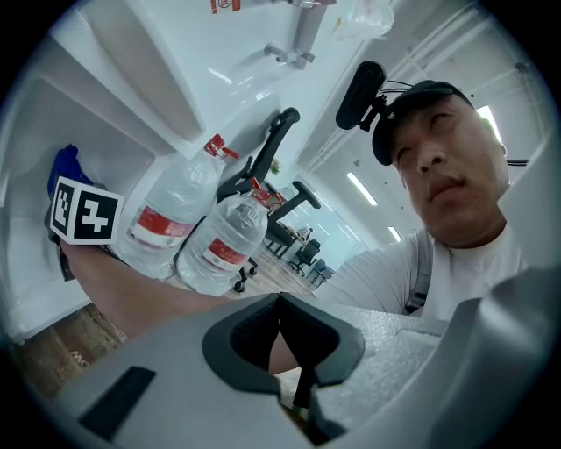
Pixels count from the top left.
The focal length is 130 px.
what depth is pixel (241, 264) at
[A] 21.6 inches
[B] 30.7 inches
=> A
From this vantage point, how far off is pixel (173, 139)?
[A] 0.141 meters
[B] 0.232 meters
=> A
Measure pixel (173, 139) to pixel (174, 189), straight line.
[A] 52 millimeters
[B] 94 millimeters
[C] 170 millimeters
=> C
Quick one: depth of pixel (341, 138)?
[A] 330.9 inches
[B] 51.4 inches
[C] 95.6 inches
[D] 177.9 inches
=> C
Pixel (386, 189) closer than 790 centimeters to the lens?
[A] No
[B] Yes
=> B
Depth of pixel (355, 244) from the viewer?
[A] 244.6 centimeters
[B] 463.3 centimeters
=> B
